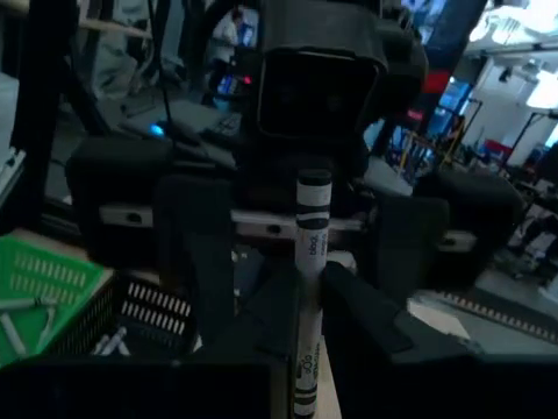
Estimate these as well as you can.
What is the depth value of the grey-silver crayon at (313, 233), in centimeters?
The depth is 9.6 centimeters.
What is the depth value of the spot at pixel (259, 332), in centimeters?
The depth is 6.5 centimeters.
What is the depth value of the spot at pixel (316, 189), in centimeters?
The depth is 9.3 centimeters.
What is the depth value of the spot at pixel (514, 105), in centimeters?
The depth is 453.9 centimeters.
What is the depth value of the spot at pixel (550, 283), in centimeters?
The depth is 382.3 centimeters.
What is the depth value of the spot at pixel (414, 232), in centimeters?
The depth is 14.8 centimeters.
